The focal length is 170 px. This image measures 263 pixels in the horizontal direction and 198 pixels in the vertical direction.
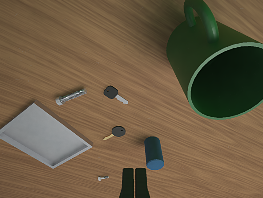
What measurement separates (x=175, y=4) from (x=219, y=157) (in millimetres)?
353

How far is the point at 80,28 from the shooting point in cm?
23.9

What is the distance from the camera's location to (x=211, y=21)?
146 mm

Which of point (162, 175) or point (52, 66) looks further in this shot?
point (162, 175)

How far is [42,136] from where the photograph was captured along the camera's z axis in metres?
0.356

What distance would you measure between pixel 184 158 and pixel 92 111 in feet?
0.809

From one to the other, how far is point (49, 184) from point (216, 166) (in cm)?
43.9

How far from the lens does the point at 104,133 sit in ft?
1.175

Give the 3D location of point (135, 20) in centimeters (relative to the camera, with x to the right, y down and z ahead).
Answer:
(0.5, -10.6, 23.4)

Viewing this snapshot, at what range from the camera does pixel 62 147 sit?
0.376 meters

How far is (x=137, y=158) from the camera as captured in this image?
40.9cm

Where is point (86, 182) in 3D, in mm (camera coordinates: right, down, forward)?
(-121, 225, 465)

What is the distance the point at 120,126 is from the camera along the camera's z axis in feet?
1.130

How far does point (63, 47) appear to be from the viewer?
0.834 ft

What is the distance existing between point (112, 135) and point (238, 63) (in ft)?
0.834

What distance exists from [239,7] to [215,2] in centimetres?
3.5

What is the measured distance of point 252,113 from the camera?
1.093ft

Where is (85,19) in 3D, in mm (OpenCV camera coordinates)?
(-62, -107, 233)

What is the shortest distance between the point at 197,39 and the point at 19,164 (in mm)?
466
